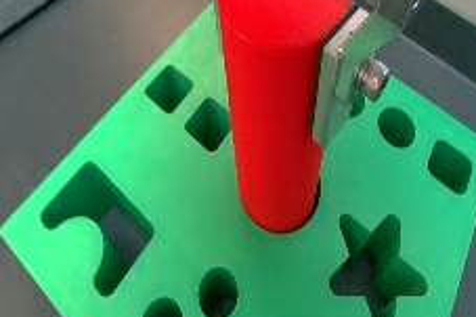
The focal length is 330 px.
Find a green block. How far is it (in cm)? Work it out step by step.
Position in the image: (403, 187)
Opposite edges: (60, 167), (450, 316)
Size in the image = √((450 - 60)² + (316 - 167)²) = 417 px
Actual size ≈ 24.0 cm
Distance = focal length · actual size / size in the image = 330 · 24.0 / 417 = 19.0 cm
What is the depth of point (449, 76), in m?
0.32
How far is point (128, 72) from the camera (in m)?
0.30
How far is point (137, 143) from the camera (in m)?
0.21
